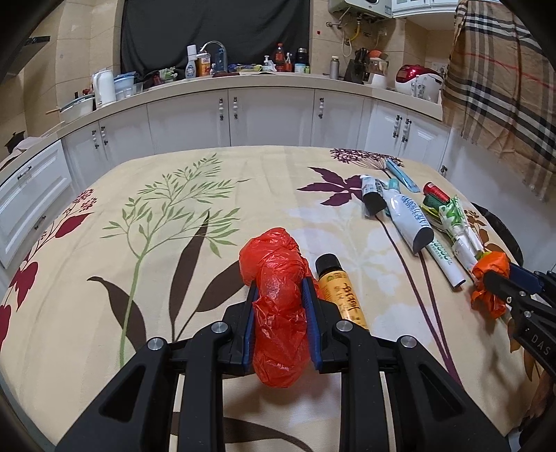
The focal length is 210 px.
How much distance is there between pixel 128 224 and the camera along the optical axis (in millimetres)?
211

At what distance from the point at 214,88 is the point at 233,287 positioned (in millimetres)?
1026

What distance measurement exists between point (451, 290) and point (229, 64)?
1.732 meters

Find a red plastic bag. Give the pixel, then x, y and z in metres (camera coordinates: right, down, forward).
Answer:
(278,306), at (-0.001, 0.032, 0.089)

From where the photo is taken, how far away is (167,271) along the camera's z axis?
0.165m

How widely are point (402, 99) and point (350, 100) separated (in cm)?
32.6

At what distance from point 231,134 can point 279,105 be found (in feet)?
0.948

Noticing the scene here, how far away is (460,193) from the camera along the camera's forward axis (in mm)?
312

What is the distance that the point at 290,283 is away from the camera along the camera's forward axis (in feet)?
0.334

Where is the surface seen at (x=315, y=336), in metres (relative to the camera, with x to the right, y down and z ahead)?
(0.013, 0.038, 0.071)

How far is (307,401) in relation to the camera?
9.5 cm

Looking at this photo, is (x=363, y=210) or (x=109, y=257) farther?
(x=363, y=210)

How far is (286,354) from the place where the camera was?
0.079m

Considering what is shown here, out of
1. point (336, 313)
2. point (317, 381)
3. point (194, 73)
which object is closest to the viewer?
point (336, 313)

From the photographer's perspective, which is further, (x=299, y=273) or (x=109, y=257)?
(x=109, y=257)

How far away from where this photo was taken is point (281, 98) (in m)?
0.923

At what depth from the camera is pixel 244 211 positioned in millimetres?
236

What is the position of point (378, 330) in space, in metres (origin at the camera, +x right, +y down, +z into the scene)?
(0.071, 0.071, 0.132)
